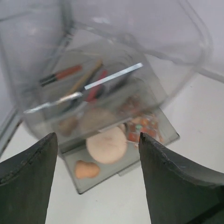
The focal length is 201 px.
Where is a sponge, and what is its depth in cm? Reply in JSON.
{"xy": [87, 168], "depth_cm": 41.4}
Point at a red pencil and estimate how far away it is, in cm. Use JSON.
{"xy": [62, 74], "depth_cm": 45.7}
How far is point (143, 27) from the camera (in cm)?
58.1
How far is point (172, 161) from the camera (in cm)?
9.0
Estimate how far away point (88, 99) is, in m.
0.433
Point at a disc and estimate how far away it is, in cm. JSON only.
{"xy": [106, 145], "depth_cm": 44.1}
